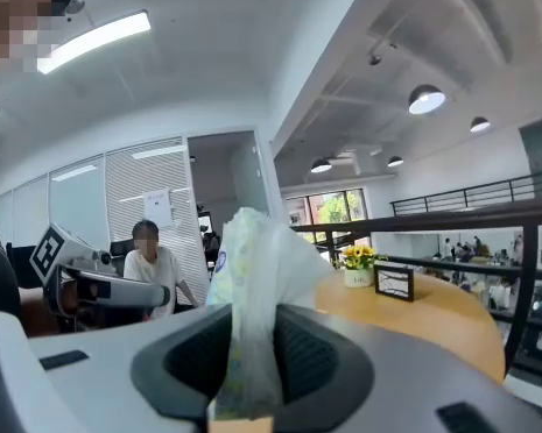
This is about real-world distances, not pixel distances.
The vector from the spot at 225,118 to the spot at 240,123 has a length of 0.6 ft.
The estimated depth of the spot at 379,214 from the camera is 16.5 ft.
The photo places the spot at 240,123 at a depth of 6.3 ft.
From the look of it, the spot at 286,129 is 5.9 ft from the camera.
Of the spot at 273,96 and the spot at 160,256, the shallower in depth is the spot at 160,256.
